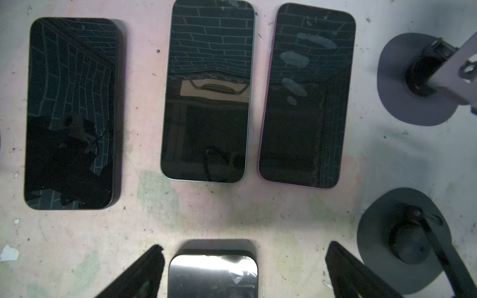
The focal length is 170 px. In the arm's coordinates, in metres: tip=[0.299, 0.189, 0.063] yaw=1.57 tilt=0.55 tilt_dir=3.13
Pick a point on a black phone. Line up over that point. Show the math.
Black phone: pixel (72, 170)
Going straight down, the gripper lands at: (240, 222)
Gap right in the picture ≈ -0.138 m
Gap up in the picture ≈ 0.043 m
Picture right, in the arm's axes = (cos(yaw), sin(yaw)) = (cos(1.57), sin(1.57)) = (0.001, 1.000)
Picture up, in the arm's axes = (-sin(yaw), cos(yaw)) = (-1.000, 0.001)
Move = gap right × picture right + gap up × picture up = -0.138 × (0.001, 1.000) + 0.043 × (-1.000, 0.001) = (-0.043, -0.138) m
Target = tip + move = (0.299, 0.189) + (-0.043, -0.138) = (0.256, 0.051) m
Distance to move = √((-0.043)² + (-0.138)²) = 0.145 m
Lined up before the move (within 0.02 m)? 0.145 ≥ 0.02, so no
